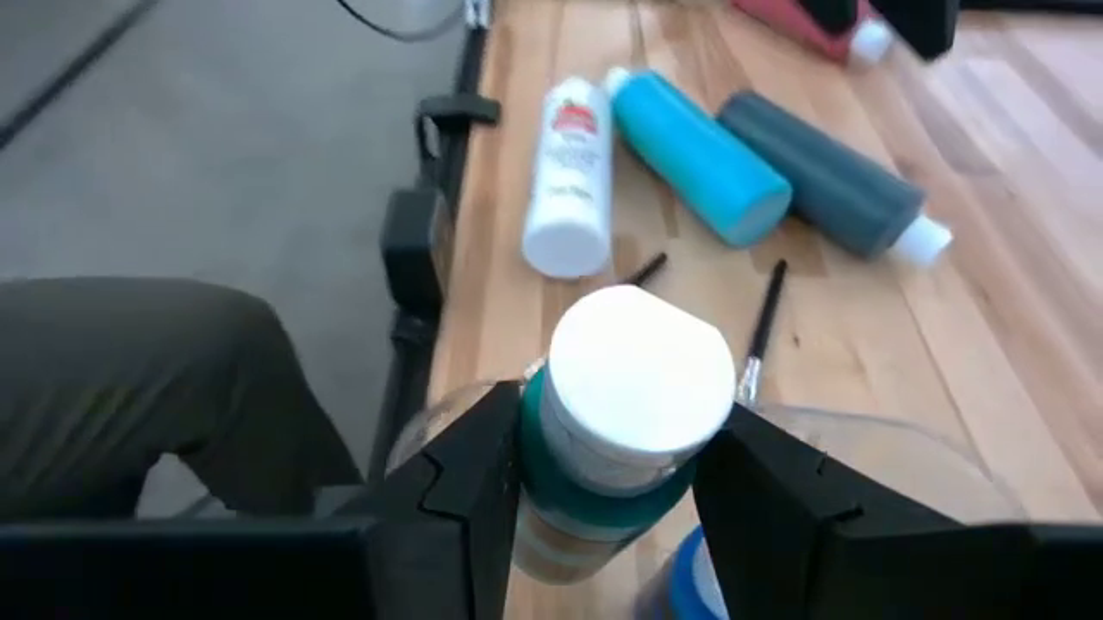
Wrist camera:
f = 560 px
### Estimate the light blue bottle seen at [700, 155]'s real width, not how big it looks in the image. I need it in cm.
4.8 cm

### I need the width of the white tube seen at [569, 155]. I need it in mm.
45 mm

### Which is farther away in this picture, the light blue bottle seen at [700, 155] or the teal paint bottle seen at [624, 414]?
the light blue bottle

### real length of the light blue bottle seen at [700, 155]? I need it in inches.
5.7 in

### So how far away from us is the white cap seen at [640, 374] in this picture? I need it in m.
0.080 m

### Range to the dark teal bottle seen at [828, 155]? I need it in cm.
34.8 cm

